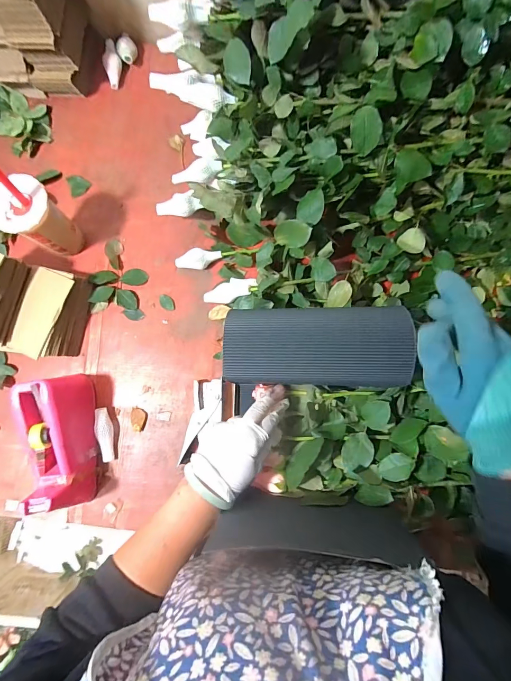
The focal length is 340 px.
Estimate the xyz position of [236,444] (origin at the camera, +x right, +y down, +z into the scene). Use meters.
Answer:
(-0.023, 0.130, 0.427)

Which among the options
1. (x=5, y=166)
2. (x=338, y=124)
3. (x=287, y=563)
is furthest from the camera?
(x=5, y=166)

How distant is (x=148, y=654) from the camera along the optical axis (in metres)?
0.236

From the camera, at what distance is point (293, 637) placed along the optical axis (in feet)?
0.768

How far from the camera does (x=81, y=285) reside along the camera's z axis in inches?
23.03

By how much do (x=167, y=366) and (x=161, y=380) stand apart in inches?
1.05

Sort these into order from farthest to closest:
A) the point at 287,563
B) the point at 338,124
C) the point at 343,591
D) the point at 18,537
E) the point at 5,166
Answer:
1. the point at 18,537
2. the point at 5,166
3. the point at 338,124
4. the point at 287,563
5. the point at 343,591

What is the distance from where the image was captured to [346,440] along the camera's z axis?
1.578 ft

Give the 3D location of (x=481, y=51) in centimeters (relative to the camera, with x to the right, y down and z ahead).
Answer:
(29.4, -37.6, 44.7)

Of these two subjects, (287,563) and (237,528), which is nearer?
(287,563)

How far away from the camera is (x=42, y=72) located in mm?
615

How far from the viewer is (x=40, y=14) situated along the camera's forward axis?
515mm

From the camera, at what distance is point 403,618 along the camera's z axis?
234 millimetres

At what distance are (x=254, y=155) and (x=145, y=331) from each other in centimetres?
34.8

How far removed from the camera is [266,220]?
60.9 cm

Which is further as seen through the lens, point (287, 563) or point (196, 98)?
point (196, 98)

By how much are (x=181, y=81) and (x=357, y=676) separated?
71.3 centimetres

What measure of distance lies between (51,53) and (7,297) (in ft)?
1.367

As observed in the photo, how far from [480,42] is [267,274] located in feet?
1.332

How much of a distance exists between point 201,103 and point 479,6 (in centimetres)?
38.9

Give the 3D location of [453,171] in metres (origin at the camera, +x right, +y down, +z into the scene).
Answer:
(0.280, -0.239, 0.486)

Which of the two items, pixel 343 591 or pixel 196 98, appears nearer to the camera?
pixel 343 591

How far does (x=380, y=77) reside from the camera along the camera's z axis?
0.487 metres
